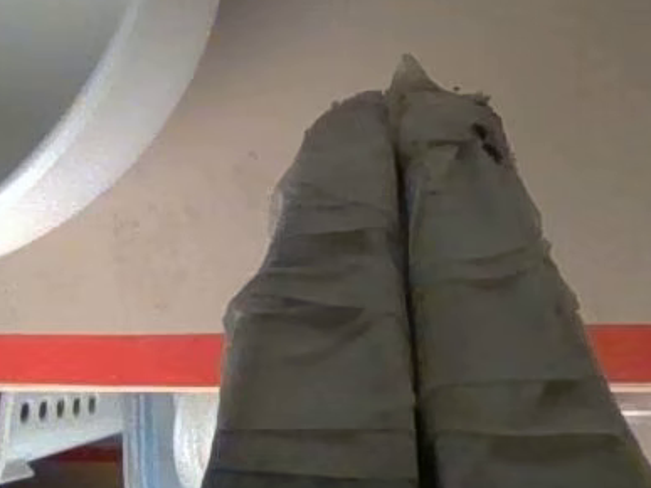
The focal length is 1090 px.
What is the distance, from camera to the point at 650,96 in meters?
0.179

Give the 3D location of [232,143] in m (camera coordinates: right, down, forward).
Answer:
(-0.017, -0.019, 0.201)

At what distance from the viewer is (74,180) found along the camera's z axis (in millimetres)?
152

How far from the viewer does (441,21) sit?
0.190m

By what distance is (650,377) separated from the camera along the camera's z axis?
0.565 feet

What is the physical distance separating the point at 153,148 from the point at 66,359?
42 millimetres

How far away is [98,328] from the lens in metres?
0.202

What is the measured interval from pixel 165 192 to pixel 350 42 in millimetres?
45

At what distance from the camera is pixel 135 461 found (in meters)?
0.419

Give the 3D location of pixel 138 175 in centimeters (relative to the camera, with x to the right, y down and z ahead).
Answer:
(-3.6, -1.3, 20.6)

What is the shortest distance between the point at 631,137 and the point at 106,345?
100 millimetres

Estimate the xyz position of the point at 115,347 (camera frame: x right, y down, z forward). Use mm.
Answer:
(-39, 19, 199)

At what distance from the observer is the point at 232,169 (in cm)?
20.0

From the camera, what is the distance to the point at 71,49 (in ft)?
0.638

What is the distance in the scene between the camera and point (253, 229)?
0.649 ft
